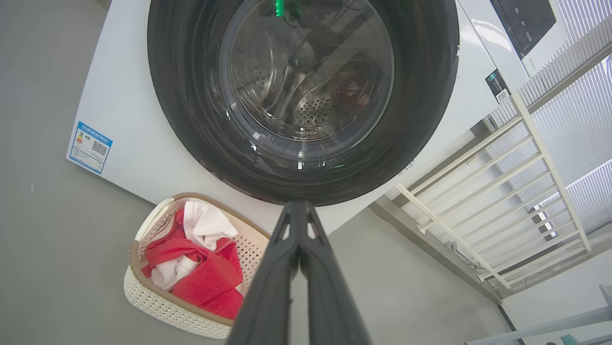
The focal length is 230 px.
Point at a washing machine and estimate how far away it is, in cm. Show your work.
Position in the image: (264, 103)
Edges: (76, 116), (484, 116)
Apparent size = 484 - 76 = 408 px
True size ≈ 81.7 cm
Depth = focal length × true size / apparent size = 230 × 81.7 / 408 = 46.1 cm
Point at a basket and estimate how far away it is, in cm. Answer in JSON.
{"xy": [149, 298], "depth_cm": 38.0}
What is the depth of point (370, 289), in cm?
104.4
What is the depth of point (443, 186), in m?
1.847
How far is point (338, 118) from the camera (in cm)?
48.3
